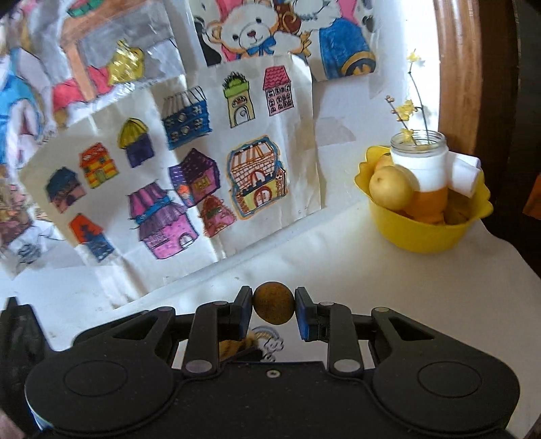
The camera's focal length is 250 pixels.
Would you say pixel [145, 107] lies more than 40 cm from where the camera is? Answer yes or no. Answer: no
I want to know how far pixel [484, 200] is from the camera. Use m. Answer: 0.254 m
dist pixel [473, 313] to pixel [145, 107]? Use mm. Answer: 457 mm
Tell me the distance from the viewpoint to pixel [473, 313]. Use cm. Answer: 24.2 cm
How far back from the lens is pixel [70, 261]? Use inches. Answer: 10.6 in
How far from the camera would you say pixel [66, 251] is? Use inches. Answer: 10.2 in
